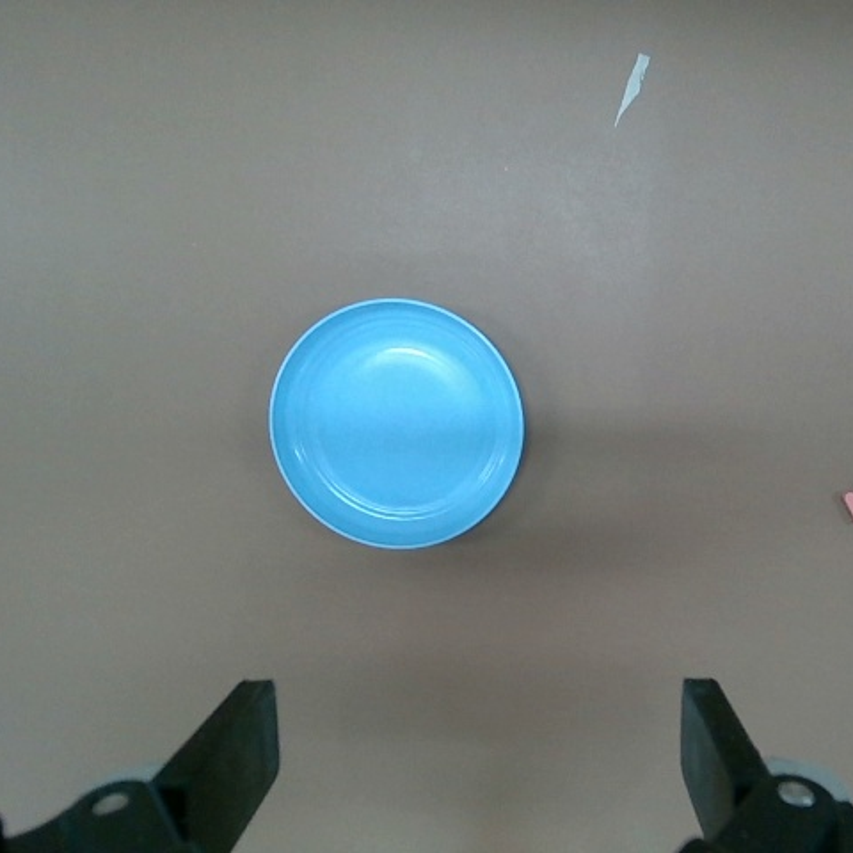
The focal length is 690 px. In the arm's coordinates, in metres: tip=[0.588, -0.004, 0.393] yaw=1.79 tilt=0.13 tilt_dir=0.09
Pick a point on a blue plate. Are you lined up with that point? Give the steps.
Blue plate: pixel (395, 400)
Going straight down, the gripper lands at: (519, 410)
Offset right in the image ≈ -0.098 m
Offset up in the image ≈ 0.006 m
Image right, in the arm's axes = (cos(yaw), sin(yaw)) = (cos(1.79), sin(1.79)) = (-0.217, 0.976)
Image up, in the arm's axes = (-sin(yaw), cos(yaw)) = (-0.976, -0.217)
Move = offset right * image right + offset up * image up = -0.098 * (-0.217, 0.976) + 0.006 * (-0.976, -0.217) = (0.015, -0.097) m
New position = tip + move = (0.588, -0.004) + (0.015, -0.097) = (0.603, -0.101) m
Distance to move = sqrt(0.015^2 + (-0.097)^2) = 0.098 m
Lined up (within 0.02 m)? 0.098 >= 0.02, so no
